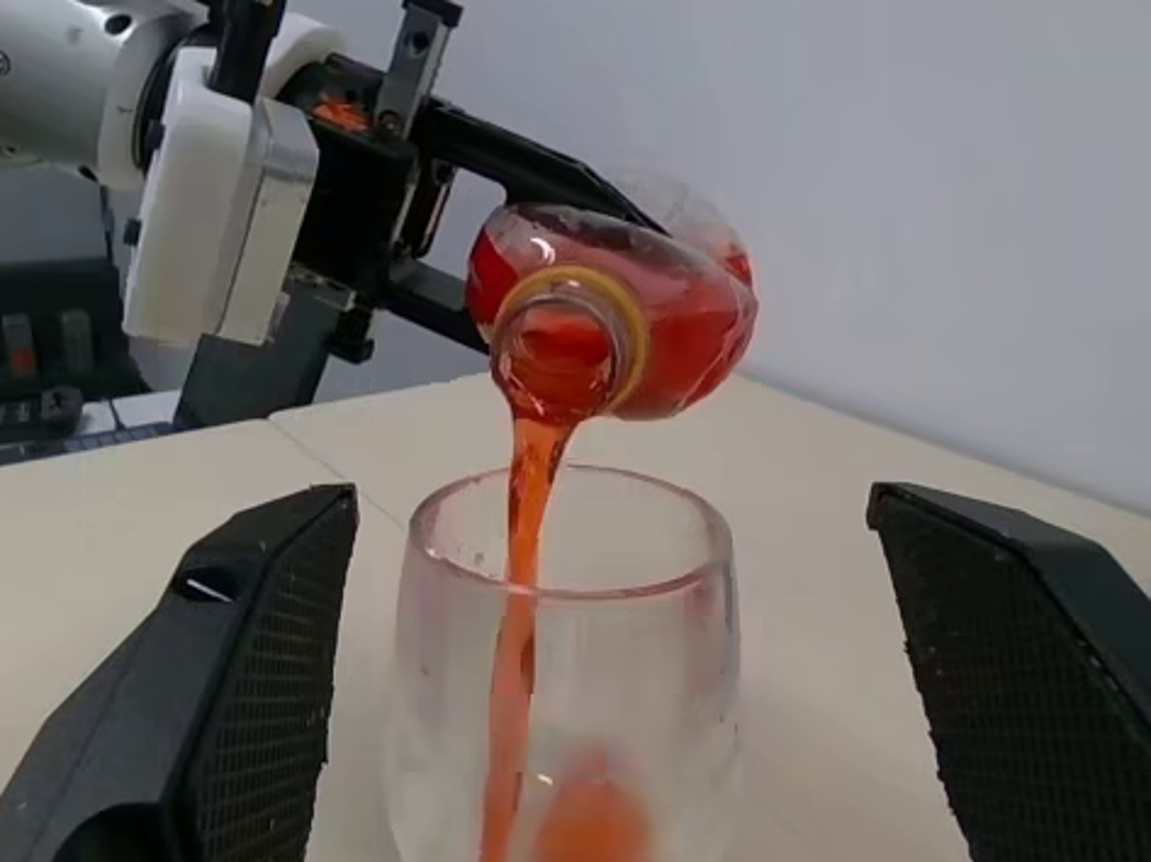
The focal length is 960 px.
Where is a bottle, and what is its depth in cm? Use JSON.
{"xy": [612, 317], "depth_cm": 18.0}
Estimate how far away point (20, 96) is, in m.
0.237
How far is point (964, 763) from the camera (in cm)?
8.3
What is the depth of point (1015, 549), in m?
0.076
